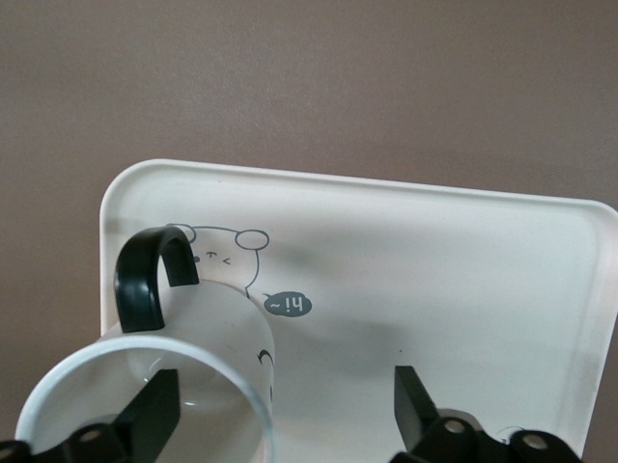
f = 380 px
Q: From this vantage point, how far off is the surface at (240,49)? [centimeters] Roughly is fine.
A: 20cm.
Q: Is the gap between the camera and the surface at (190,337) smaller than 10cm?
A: No.
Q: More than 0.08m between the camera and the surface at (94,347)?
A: Yes.
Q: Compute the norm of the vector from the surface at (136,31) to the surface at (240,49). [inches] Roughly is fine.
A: 2in.
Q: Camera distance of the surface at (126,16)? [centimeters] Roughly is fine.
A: 19cm.
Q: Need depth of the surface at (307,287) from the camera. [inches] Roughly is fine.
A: 9in.
